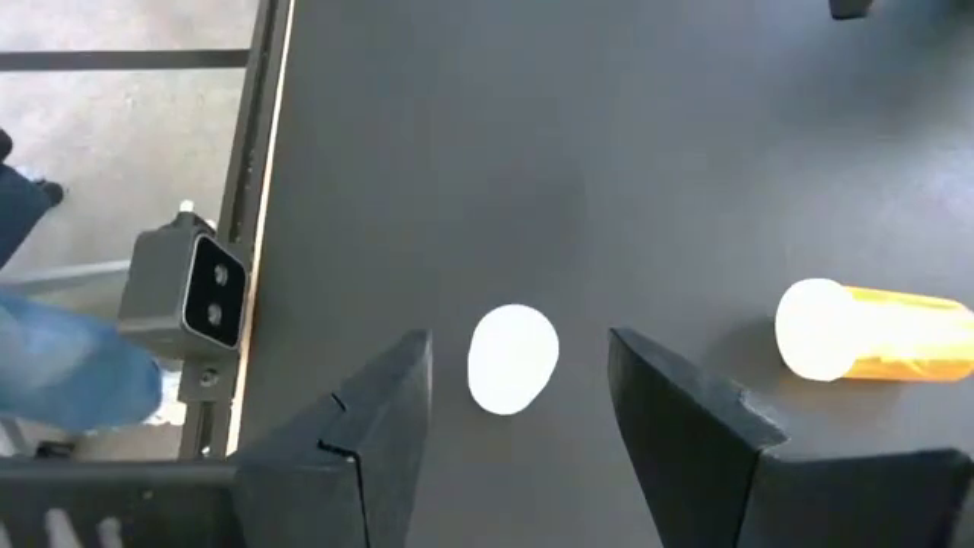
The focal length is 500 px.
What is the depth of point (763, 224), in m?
0.28
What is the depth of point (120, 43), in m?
1.43
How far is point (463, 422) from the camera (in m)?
0.23
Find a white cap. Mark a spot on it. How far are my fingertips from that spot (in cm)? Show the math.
Where the fingertips would meet: pixel (533, 358), depth: about 10.9 cm
White cap: pixel (819, 337), depth: about 21.7 cm
Forward = object depth - fingertip depth = 21.7 - 10.9 = 10.8 cm
Right of the fingertips: about 13.7 cm
Down from the fingertips: about 0.9 cm
Distance = sqrt(forward^2 + right^2 + down^2) = sqrt(10.8^2 + 13.7^2 + 0.9^2) = 17.5 cm
